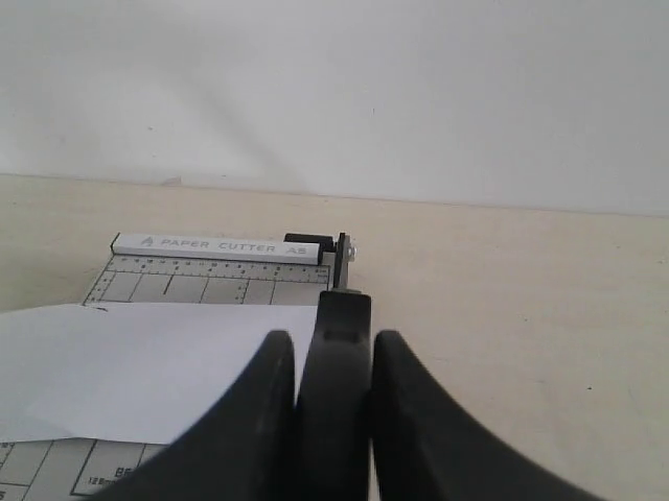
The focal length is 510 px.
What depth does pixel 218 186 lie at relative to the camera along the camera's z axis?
56.5 centimetres

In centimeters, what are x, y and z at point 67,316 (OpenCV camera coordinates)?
(-18.3, 6.1, 35.7)

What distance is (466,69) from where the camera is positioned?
45.4cm

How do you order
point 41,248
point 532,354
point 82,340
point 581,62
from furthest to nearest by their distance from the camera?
point 41,248
point 581,62
point 532,354
point 82,340

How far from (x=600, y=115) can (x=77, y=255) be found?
19.29 inches

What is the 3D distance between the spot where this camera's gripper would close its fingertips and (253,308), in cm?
25.3

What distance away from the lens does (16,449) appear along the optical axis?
0.280 metres

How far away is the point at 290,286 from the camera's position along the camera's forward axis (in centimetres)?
38.6

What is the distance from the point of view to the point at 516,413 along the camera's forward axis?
34.4 centimetres

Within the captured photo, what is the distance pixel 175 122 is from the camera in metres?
0.519

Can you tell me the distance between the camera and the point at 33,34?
475mm

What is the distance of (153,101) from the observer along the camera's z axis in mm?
506

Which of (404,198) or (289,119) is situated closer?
(289,119)

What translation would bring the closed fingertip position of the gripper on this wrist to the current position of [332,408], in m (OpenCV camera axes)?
(0.000, 0.002, -0.022)

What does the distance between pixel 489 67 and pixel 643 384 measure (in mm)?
276

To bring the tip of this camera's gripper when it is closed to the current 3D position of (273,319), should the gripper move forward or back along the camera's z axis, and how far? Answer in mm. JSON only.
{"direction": "forward", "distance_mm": 237}

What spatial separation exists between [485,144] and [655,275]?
0.189 metres

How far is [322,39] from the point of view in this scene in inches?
17.70

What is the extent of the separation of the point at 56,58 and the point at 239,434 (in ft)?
1.696

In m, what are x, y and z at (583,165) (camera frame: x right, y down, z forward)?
(0.242, -0.061, 0.502)

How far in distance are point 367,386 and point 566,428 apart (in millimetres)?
303

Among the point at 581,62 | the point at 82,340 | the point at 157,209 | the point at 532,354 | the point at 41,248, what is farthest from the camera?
the point at 157,209

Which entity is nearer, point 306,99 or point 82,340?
point 82,340

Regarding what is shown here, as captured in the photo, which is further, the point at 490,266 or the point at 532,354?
the point at 490,266

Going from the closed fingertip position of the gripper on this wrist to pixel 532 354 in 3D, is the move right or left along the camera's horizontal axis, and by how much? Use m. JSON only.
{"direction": "right", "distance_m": 0.149}

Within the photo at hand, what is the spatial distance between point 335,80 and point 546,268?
0.839 feet

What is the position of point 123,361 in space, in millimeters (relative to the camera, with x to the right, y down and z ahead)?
(-132, 84, 327)
